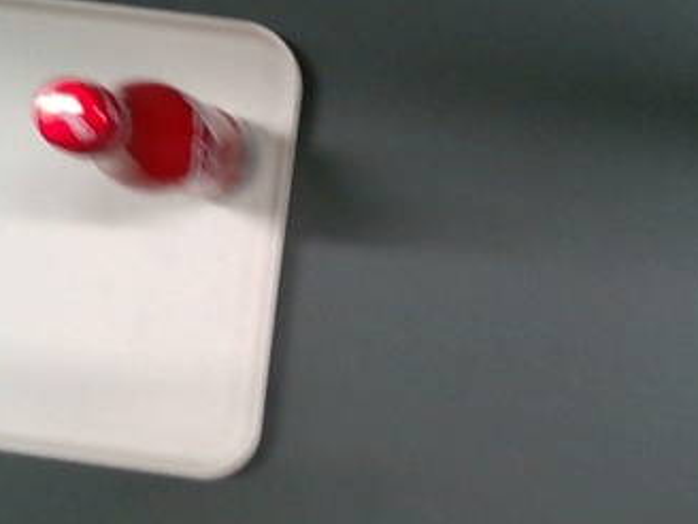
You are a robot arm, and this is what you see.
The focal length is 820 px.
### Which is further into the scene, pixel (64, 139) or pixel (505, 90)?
Pixel (505, 90)

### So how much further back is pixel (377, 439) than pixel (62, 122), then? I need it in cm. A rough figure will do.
Roughly 17 centimetres

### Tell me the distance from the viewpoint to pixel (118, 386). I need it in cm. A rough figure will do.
Roughly 50 centimetres

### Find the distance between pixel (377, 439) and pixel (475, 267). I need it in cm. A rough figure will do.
Roughly 12 centimetres

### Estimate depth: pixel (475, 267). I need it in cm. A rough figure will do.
Roughly 48 centimetres

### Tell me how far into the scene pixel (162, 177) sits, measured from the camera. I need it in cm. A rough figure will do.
Roughly 38 centimetres

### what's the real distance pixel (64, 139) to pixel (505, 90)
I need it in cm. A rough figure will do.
Roughly 26 centimetres

